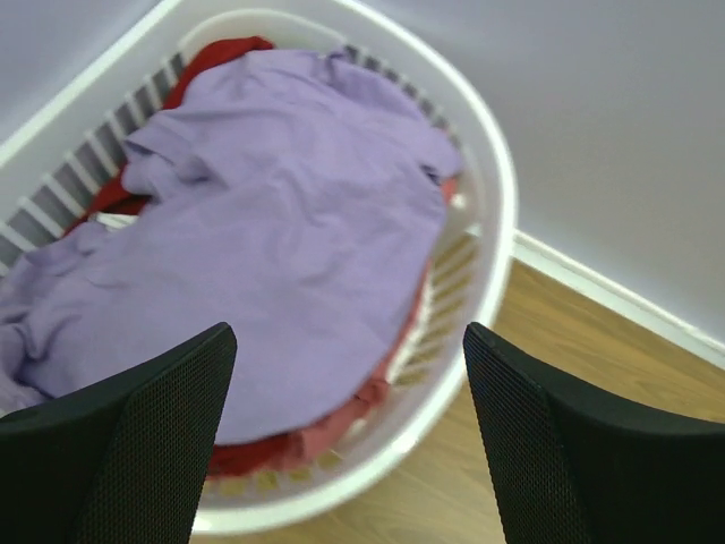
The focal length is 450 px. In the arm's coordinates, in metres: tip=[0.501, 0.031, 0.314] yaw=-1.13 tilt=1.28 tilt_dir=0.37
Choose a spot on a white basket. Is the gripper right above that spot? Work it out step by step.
White basket: at (57, 161)
Where the gripper would land: (306, 393)
Error right in the image ≈ -0.182 m
Error up in the image ≈ 0.155 m
Image right, in the arm's axes = (cos(yaw), sin(yaw)) = (cos(-1.13), sin(-1.13)) = (0.427, -0.904)
Image up, in the arm's axes = (-sin(yaw), cos(yaw)) = (0.904, 0.427)
Move = error right × image right + error up × image up = -0.182 × (0.427, -0.904) + 0.155 × (0.904, 0.427) = (0.062, 0.231) m
Target = tip + move = (0.501, 0.031) + (0.062, 0.231) = (0.563, 0.262) m
Length of the move = √(0.062² + 0.231²) = 0.239 m
Lined up (within 0.02 m)? 0.239 ≥ 0.02, so no
